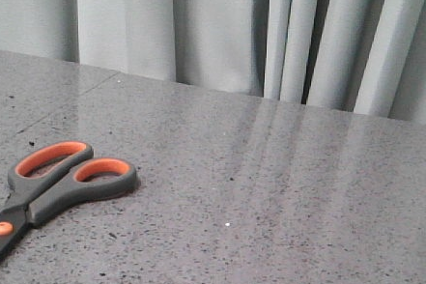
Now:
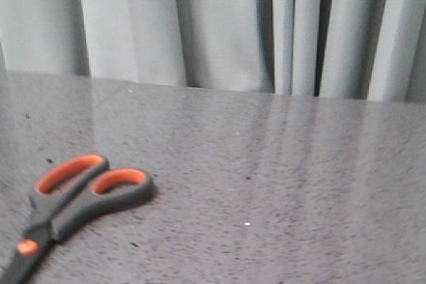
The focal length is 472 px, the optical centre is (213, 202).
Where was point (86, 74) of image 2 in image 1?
[75, 61]
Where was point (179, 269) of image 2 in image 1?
[156, 263]
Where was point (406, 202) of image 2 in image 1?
[383, 216]
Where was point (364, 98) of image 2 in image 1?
[350, 110]
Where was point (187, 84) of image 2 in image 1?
[177, 80]
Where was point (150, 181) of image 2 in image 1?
[133, 173]
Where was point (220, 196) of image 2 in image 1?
[202, 194]
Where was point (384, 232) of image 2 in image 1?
[360, 243]
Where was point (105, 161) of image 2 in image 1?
[89, 149]
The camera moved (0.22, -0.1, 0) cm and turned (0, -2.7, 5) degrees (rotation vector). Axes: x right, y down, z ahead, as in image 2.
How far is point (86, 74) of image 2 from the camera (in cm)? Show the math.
Same point in image 1: (75, 61)
Lens distortion: small
Without the rotation = (75, 61) rotated by (0, 2.7, -5) degrees = (87, 74)
Shift in x = 87 - 86 = 1 px, too small to triangulate
Depth by eye ≈ 66.1 cm
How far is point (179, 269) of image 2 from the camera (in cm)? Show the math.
Same point in image 1: (156, 263)
Lens distortion: small
Without the rotation = (156, 263) rotated by (0, 2.7, -5) degrees = (184, 266)
Shift in x = 184 - 179 = 5 px, too small to triangulate
Depth by eye ≈ 26.0 cm
